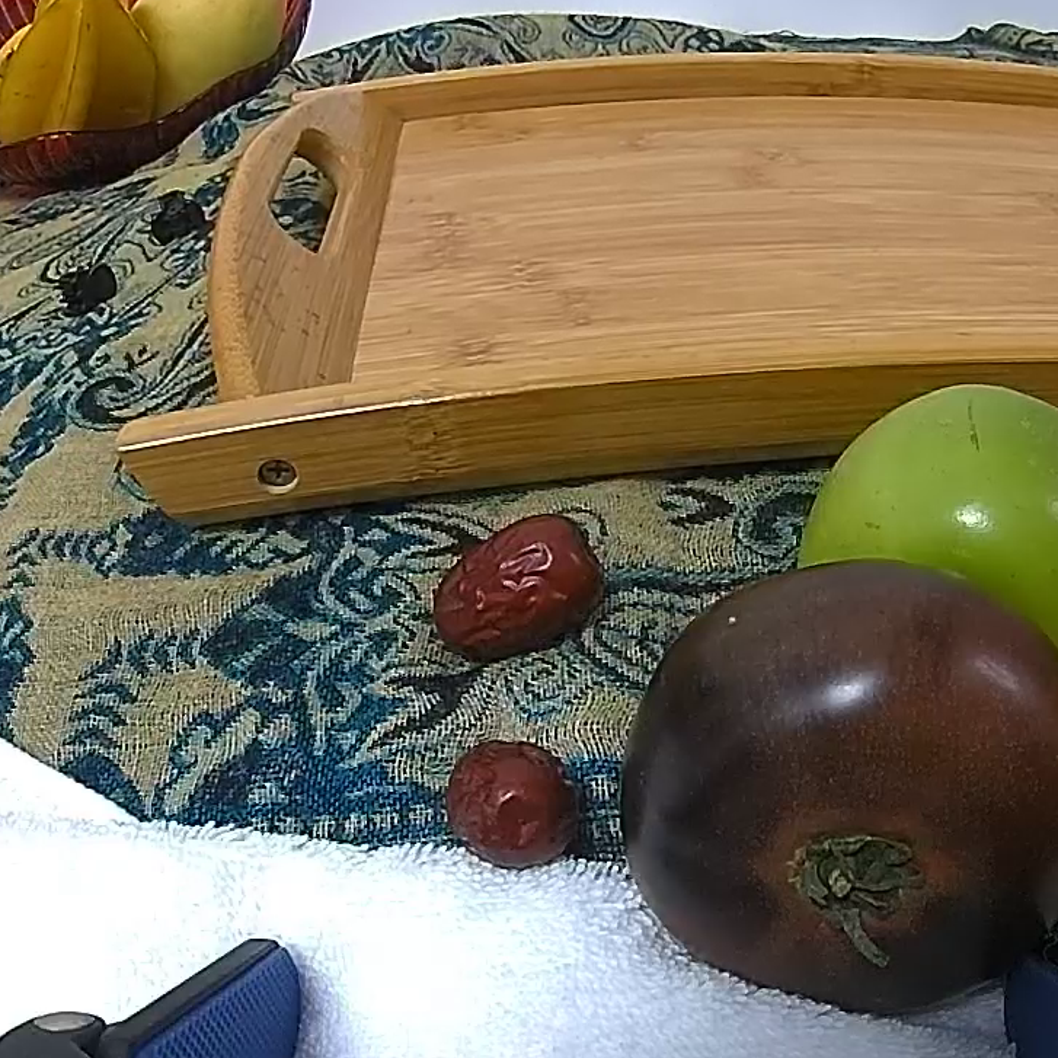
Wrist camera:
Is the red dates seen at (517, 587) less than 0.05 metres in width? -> yes
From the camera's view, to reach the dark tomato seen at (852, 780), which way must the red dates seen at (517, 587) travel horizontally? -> right
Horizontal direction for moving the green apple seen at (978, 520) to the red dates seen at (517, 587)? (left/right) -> left
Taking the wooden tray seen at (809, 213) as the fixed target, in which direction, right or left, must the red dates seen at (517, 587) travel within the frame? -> right
